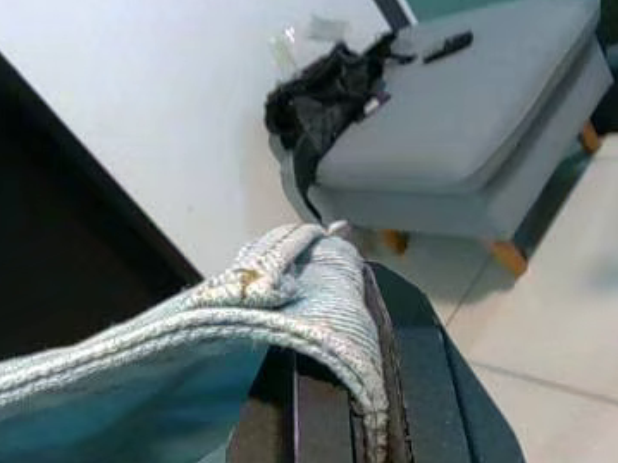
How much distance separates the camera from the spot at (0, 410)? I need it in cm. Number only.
8.0
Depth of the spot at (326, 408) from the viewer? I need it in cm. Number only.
7.3
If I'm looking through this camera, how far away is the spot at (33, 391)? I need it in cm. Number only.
7.9
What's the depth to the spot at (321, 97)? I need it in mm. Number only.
1275
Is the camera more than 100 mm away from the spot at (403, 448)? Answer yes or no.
no
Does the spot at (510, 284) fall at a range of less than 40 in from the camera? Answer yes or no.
no
